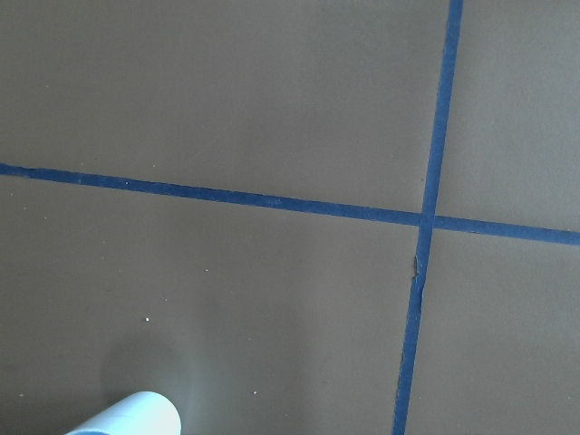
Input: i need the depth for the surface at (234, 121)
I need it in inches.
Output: 13.4 in
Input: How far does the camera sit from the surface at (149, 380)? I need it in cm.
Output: 35.3 cm
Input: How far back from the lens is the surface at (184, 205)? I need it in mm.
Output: 347 mm
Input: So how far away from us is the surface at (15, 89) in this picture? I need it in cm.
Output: 35.9 cm
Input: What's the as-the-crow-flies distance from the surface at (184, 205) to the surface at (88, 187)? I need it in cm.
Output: 8.5 cm
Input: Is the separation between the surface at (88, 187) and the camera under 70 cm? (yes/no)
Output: yes
